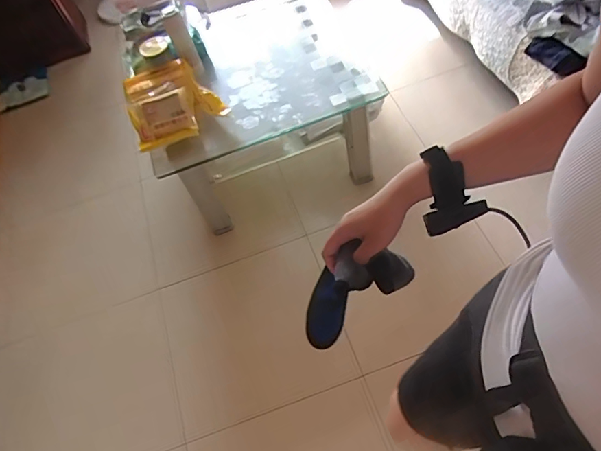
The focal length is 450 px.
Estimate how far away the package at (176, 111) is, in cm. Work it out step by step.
Endpoints: (138, 142), (229, 108)
Actual size ≈ 31.7 cm
Apparent size = √((229 − 138)² + (142 − 108)²) = 97 px
Depth = focal length × actual size / apparent size = 450 × 31.7 / 97 = 147.1 cm
